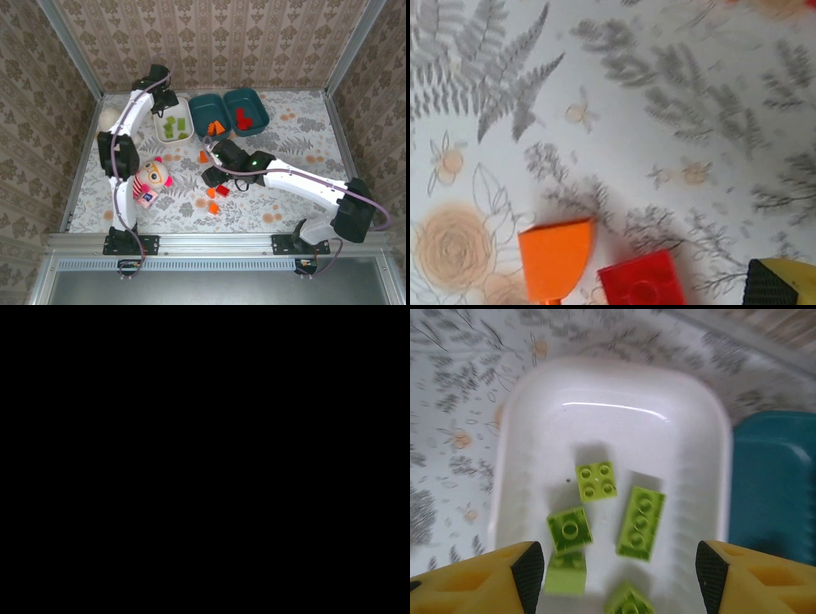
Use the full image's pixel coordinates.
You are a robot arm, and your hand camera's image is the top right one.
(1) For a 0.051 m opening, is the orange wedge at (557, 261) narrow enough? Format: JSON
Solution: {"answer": true}
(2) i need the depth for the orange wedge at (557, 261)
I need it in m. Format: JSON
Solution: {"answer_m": 0.20}
